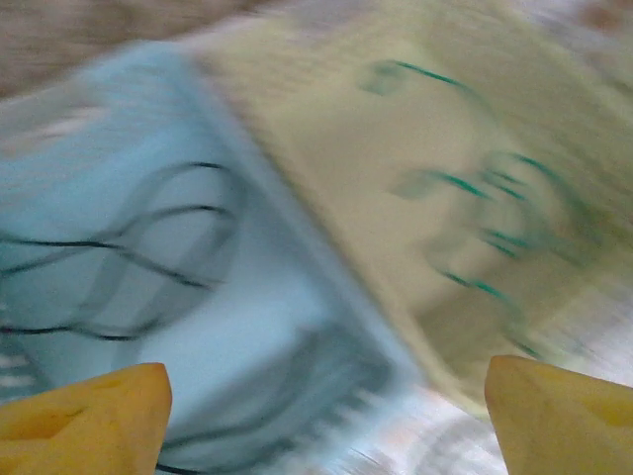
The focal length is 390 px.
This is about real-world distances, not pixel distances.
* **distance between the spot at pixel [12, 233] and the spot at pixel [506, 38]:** 41.7 centimeters
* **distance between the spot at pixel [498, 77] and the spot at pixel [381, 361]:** 25.1 centimeters
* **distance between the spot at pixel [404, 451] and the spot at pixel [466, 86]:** 30.2 centimeters
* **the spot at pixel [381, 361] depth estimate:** 20.6 centimeters
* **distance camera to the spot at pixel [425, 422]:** 25.7 centimeters
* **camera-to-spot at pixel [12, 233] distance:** 30.5 centimeters
